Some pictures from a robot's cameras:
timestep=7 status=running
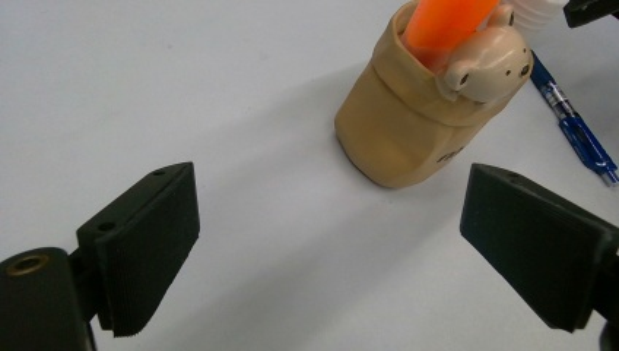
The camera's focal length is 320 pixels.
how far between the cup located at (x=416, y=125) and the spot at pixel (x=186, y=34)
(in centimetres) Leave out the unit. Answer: 17.4
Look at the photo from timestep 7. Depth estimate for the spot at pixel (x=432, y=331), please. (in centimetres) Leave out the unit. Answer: 15.8
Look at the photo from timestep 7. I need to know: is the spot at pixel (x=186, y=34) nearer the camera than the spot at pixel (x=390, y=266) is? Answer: No
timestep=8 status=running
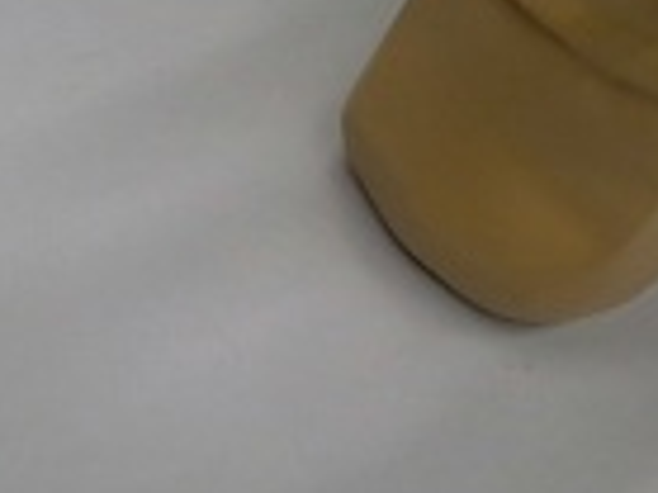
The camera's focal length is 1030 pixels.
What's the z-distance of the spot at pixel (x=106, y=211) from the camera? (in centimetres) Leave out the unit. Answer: 19.4
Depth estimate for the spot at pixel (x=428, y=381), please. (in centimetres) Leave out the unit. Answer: 19.2
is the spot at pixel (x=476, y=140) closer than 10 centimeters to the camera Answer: No
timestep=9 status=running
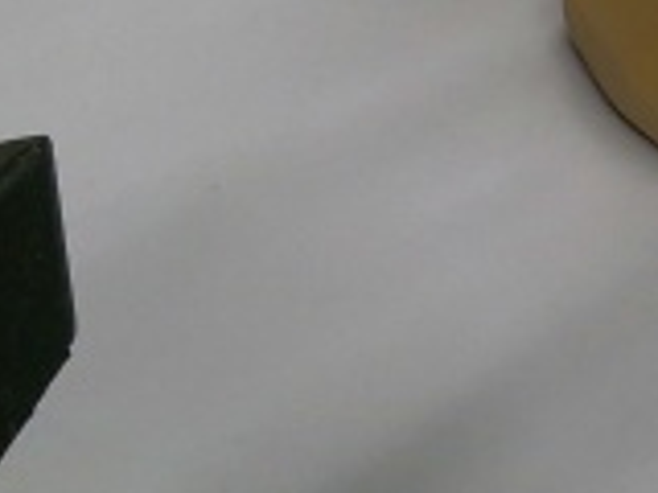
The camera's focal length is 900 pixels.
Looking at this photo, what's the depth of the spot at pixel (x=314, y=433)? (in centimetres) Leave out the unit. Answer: 16.1
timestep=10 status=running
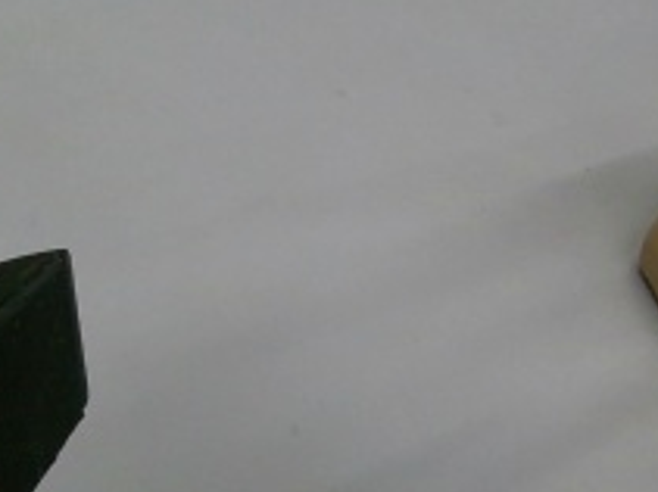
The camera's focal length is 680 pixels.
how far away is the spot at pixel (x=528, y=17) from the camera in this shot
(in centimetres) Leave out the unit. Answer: 31.2
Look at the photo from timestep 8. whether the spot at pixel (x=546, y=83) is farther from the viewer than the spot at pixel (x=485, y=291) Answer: No
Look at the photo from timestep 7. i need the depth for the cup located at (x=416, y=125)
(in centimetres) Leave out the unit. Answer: 14.9
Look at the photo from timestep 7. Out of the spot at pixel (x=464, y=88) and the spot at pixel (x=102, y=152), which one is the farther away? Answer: spot at pixel (x=102, y=152)
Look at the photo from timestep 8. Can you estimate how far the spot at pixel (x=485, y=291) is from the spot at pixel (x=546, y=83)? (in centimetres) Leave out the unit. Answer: 4.4
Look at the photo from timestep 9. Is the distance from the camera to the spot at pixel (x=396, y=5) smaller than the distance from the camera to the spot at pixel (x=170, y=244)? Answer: No
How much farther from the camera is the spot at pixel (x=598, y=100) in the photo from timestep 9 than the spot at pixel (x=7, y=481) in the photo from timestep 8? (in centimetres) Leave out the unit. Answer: 3.3
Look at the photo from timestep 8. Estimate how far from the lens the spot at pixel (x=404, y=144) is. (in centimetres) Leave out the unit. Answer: 19.0
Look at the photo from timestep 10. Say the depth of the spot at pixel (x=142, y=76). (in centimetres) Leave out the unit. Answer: 25.6
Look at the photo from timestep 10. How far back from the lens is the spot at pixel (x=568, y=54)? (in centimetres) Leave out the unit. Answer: 30.0
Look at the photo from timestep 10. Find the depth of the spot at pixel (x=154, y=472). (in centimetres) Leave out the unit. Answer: 17.2
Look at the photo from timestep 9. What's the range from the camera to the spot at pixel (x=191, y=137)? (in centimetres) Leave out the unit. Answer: 18.5
